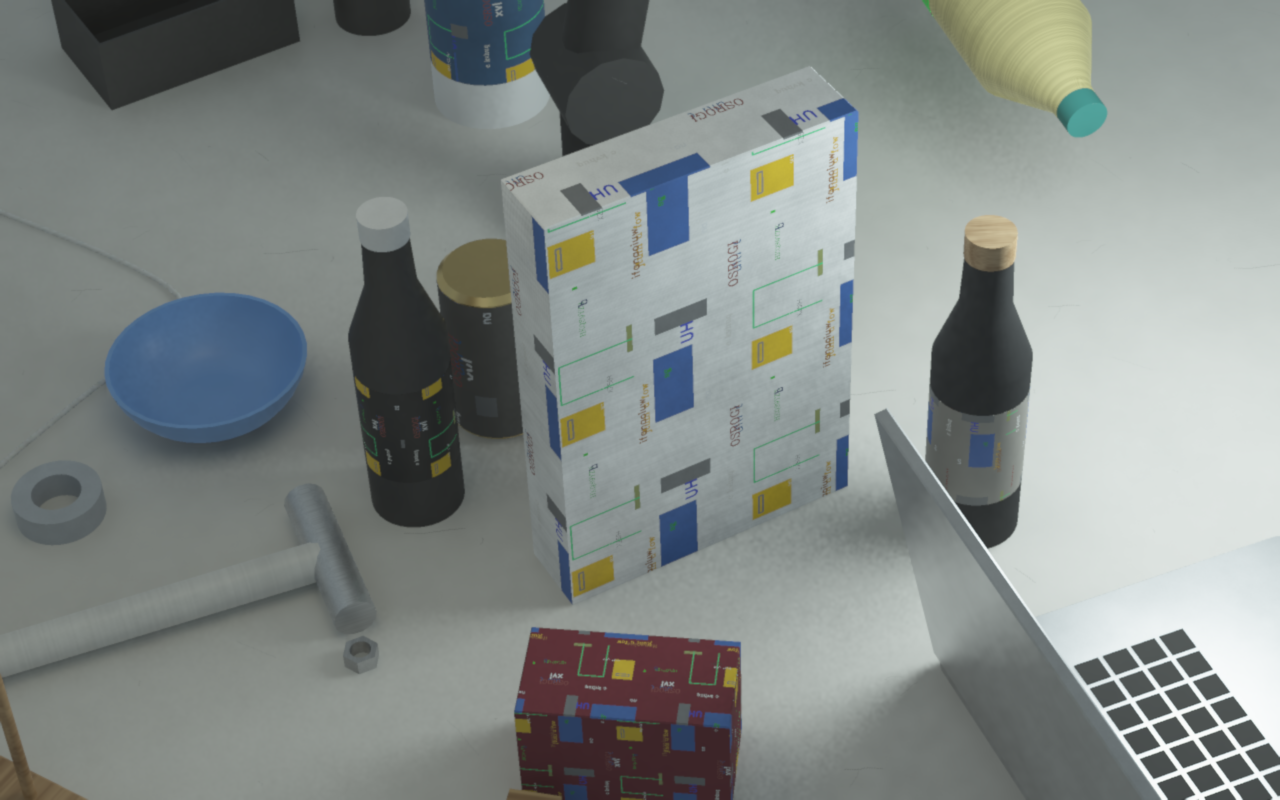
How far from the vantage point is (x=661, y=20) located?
2.05 meters

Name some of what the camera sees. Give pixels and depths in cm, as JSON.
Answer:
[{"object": "can", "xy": [481, 338], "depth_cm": 164.7}, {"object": "nut", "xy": [357, 648], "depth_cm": 157.7}]

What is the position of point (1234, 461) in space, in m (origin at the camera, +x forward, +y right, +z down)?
(1.674, 0.380, 0.039)

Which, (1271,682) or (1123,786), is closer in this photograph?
(1123,786)

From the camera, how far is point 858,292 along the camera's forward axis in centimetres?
180.7

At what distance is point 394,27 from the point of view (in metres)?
2.05

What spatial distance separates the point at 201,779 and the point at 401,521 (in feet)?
0.74

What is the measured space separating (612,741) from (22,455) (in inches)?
19.55

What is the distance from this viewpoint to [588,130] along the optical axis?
1.76 m

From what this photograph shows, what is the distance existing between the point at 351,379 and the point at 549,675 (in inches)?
14.66

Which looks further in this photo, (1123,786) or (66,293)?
(66,293)

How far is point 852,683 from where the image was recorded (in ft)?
5.08

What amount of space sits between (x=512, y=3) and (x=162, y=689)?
0.59 meters

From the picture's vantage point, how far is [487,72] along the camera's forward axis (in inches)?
75.68

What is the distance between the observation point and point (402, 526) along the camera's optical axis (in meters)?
1.66

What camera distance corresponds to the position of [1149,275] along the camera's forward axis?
1810 mm

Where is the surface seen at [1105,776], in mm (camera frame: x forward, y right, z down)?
(1256, 223, 180)

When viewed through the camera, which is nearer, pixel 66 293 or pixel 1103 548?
pixel 1103 548
